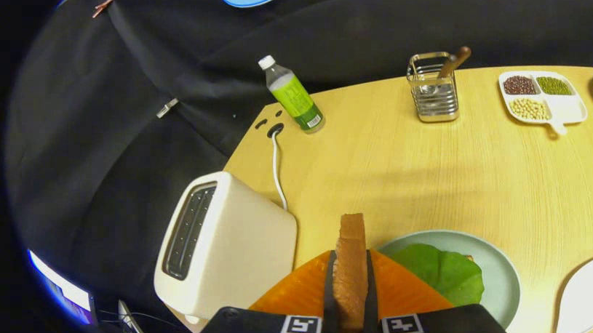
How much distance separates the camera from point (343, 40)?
51.2cm

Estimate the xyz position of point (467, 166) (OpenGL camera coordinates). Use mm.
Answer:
(237, -2, -272)

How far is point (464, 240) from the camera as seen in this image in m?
0.196

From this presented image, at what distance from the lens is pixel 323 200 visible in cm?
38.2

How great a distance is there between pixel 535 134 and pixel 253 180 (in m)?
0.559

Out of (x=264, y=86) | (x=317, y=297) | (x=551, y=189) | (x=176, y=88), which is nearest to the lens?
(x=317, y=297)

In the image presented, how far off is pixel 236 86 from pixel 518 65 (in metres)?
0.882

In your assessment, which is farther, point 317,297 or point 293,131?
point 293,131

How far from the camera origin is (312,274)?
0.113m

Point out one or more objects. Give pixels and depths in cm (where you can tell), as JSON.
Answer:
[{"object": "orange mat", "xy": [304, 289], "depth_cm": 9.8}, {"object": "white cord", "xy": [275, 150]}, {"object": "table", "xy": [464, 179], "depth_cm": 26.3}, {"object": "pale green plate", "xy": [501, 273], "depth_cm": 15.5}, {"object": "bottle", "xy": [292, 95], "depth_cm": 46.8}, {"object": "toaster", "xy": [224, 245], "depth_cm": 23.0}]

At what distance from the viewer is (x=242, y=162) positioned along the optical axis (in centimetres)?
62.5

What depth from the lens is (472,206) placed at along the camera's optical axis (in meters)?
0.234

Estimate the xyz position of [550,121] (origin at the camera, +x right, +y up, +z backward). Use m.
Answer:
(0.373, 0.079, -0.197)

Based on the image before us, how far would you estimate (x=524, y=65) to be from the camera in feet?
1.055

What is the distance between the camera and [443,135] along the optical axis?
334 millimetres

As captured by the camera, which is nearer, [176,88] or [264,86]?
[264,86]

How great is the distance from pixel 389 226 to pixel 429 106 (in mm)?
237

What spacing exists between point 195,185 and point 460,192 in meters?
0.354
